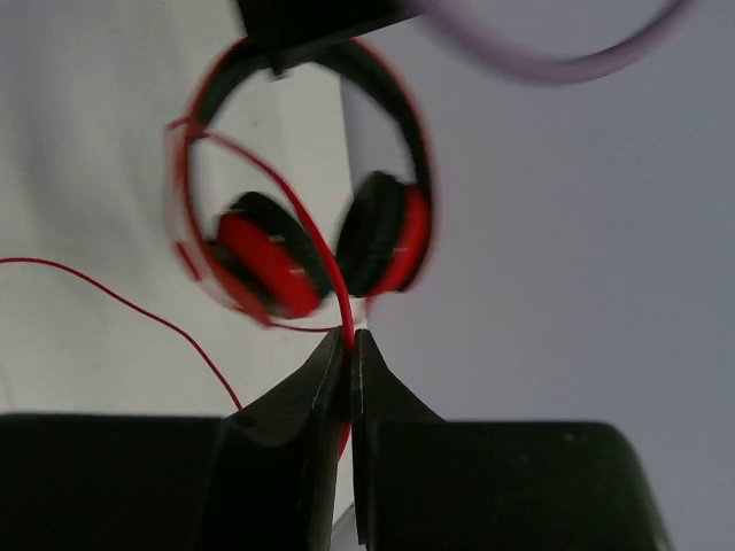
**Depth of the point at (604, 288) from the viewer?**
Somewhere near 52.0 centimeters.

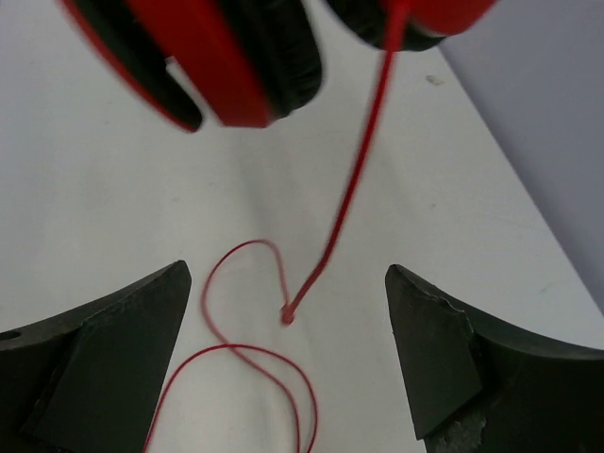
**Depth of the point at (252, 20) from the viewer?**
Somewhere near 10.0 centimeters.

